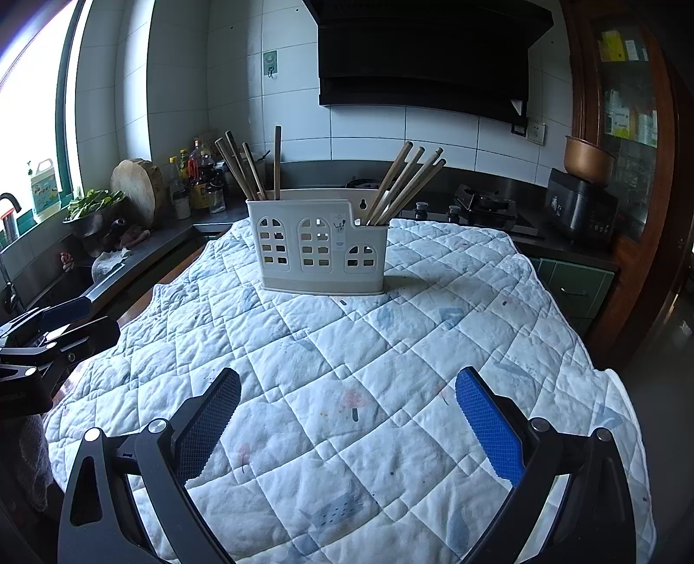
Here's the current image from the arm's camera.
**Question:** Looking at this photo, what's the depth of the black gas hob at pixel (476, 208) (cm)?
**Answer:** Roughly 81.9 centimeters.

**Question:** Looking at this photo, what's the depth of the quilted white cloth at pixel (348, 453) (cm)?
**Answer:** Roughly 20.0 centimeters.

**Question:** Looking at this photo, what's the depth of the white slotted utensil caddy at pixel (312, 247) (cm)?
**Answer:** Roughly 35.5 centimeters.

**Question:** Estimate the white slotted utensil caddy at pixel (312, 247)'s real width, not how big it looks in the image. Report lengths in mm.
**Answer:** That'd be about 185 millimeters.

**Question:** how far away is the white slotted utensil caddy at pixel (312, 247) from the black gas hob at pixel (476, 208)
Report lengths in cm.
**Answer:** I'd say 72.3 centimeters.

